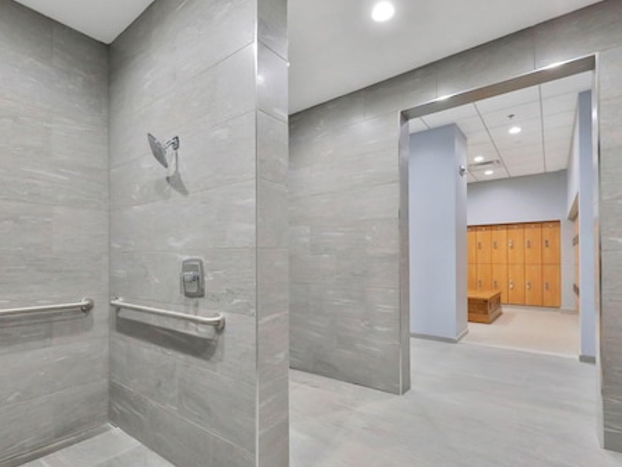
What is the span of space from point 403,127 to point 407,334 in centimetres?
192

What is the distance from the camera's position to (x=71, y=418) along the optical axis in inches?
81.1

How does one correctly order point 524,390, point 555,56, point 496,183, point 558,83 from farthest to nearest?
1. point 496,183
2. point 558,83
3. point 524,390
4. point 555,56

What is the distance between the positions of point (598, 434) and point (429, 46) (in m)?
2.97

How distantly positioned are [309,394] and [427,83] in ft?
9.56

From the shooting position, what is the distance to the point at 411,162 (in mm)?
5406

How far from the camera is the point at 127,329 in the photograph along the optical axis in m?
2.18

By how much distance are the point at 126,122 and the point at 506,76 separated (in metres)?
2.78

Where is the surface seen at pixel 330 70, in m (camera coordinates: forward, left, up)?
(3.11, -0.14, 1.42)

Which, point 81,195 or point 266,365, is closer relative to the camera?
point 266,365

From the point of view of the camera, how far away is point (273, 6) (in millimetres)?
1729

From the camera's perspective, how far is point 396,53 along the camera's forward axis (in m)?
2.94

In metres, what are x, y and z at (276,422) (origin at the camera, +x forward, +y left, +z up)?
(1.60, 0.18, -0.94)

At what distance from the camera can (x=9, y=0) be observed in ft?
6.54

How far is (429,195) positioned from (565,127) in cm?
201

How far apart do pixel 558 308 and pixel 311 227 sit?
751 centimetres

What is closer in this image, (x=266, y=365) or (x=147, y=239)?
(x=266, y=365)

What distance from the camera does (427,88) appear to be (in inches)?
123

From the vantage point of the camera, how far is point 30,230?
1954mm

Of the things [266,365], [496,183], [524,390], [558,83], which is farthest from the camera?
[496,183]

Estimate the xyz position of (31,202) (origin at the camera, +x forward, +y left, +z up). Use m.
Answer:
(1.98, 1.77, 0.20)

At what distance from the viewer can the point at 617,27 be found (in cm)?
242

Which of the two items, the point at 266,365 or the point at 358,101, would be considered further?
the point at 358,101
